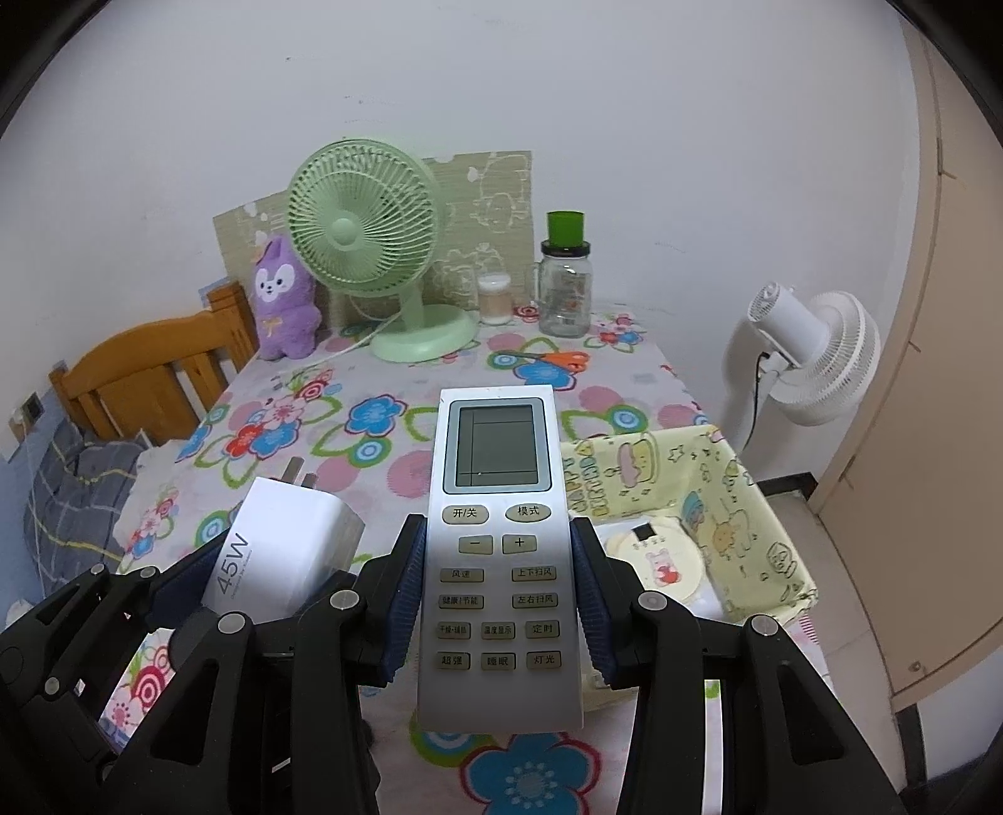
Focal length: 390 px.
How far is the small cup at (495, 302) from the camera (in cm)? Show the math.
Actual size ≈ 8.5 cm
Edges: (493, 272), (497, 324)
Apparent size = sqrt((497 - 493)^2 + (324 - 272)^2) = 52 px
Distance from the camera = focal length * actual size / apparent size = 390 * 8.5 / 52 = 63.8 cm
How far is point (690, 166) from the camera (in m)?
0.497
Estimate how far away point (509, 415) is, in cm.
13.7
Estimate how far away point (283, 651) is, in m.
0.063
